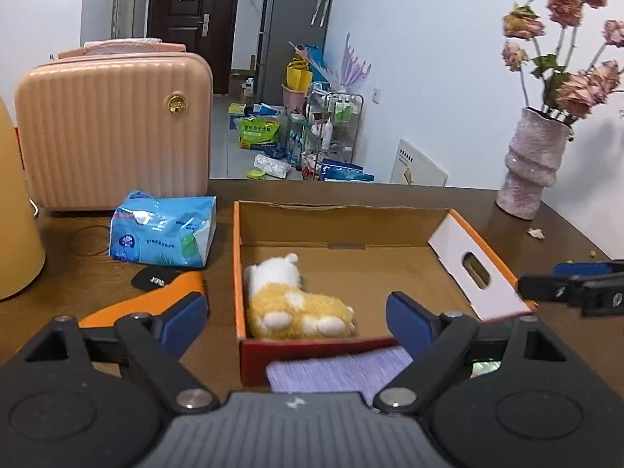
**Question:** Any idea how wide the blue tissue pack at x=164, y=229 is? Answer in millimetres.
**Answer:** Looks like 86 mm.

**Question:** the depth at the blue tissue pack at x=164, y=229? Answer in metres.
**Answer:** 0.40 m or so.

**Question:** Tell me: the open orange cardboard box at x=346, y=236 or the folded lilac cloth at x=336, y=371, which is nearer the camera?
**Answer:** I'd say the folded lilac cloth.

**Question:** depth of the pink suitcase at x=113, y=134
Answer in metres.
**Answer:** 0.42 m.

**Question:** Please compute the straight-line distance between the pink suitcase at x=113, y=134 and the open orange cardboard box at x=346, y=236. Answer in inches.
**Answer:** About 14 in.

